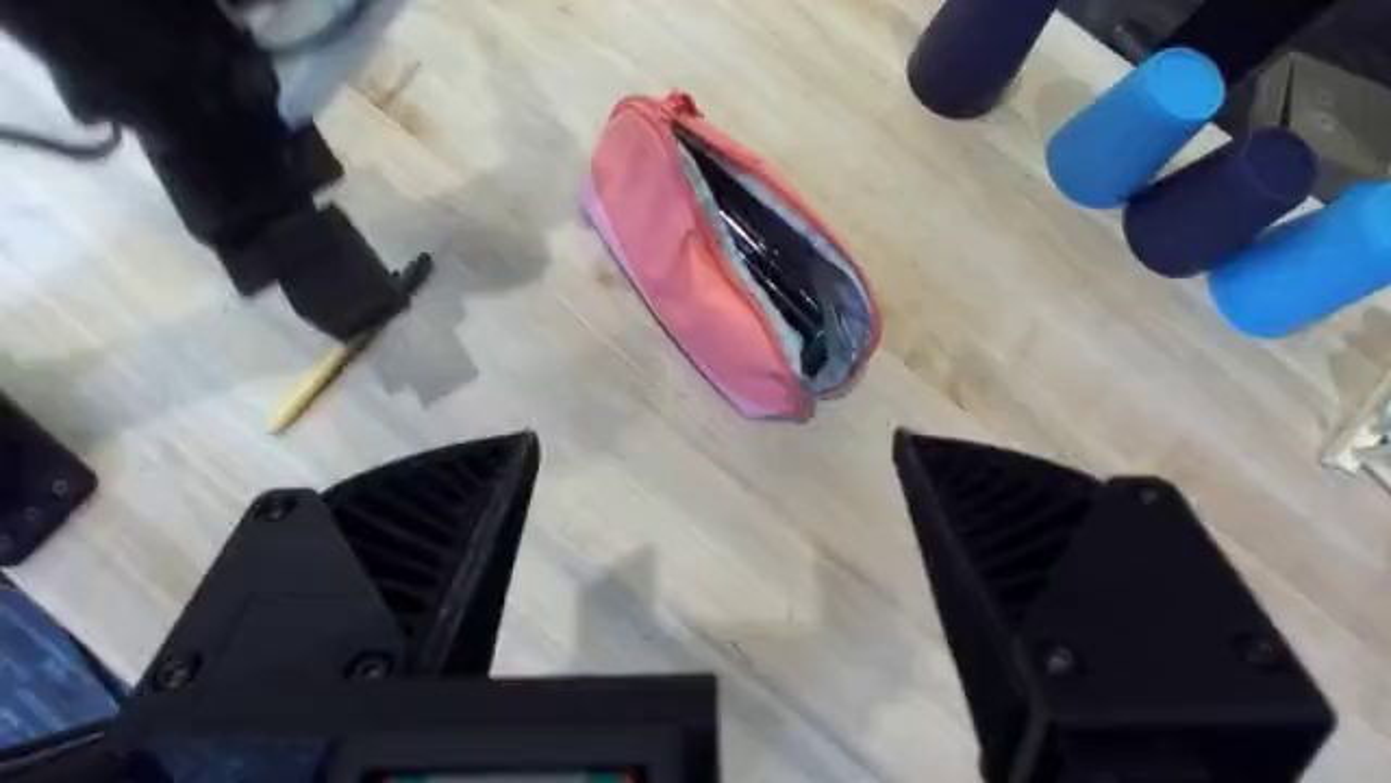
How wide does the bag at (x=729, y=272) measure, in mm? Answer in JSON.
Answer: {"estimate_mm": 119}
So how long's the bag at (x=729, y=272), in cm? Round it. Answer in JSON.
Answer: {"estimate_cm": 22}
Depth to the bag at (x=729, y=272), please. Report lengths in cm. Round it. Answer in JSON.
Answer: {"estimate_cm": 47}
